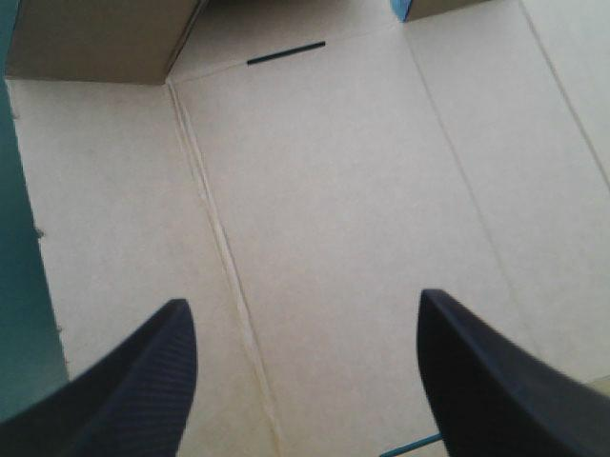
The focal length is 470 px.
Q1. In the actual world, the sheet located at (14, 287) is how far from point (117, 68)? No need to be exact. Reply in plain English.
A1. Between the sheet located at (14, 287) and point (117, 68), the distance is 16 centimeters.

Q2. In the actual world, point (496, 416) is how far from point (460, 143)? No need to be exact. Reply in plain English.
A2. Between point (496, 416) and point (460, 143), the distance is 29 centimeters.

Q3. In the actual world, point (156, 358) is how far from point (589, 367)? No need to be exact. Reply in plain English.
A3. Between point (156, 358) and point (589, 367), the distance is 31 centimeters.

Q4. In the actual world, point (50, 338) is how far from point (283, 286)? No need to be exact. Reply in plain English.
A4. Between point (50, 338) and point (283, 286), the distance is 15 centimeters.

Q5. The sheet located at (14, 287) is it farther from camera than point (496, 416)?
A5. Yes.

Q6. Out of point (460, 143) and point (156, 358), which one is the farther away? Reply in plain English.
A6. Comparing how far point (460, 143) and point (156, 358) are from the camera, the farther is point (460, 143).

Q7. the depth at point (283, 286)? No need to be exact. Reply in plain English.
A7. Point (283, 286) appears at a camera distance of 31 centimeters.

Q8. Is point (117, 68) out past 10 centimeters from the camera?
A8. Yes.

